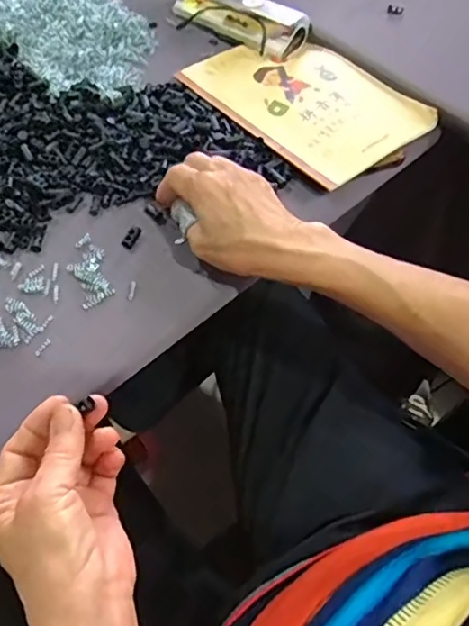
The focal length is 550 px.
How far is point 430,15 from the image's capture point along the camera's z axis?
0.590 meters

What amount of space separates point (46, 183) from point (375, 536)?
361 millimetres

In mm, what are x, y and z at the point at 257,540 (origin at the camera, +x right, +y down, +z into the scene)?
(18, 184, 466)

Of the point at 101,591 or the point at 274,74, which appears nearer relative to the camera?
the point at 101,591

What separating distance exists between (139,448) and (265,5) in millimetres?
638

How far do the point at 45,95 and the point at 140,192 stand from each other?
0.510 feet

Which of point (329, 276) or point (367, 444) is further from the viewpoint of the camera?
point (367, 444)

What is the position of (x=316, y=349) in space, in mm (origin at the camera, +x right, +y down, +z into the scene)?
(75, 32, 517)

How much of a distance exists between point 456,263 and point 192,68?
0.350 metres

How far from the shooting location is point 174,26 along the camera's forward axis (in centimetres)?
59.3

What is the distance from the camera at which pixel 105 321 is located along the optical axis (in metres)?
0.393

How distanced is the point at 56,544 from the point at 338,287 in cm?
21.9

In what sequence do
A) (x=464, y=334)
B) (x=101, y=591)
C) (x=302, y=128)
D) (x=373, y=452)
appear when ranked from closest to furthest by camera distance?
(x=101, y=591) → (x=464, y=334) → (x=373, y=452) → (x=302, y=128)

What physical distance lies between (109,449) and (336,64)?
1.394 feet

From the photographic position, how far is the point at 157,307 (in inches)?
15.88

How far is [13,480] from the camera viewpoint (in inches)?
12.06

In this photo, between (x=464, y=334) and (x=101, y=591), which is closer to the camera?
(x=101, y=591)

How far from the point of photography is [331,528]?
40.3 cm

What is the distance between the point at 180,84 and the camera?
0.523 m

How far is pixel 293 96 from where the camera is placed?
0.512 m

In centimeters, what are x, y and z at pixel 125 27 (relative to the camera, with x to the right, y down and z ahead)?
(-11.7, -30.8, 56.7)

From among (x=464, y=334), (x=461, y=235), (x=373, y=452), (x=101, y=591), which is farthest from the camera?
(x=461, y=235)

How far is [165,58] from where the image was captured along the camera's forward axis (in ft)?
1.811
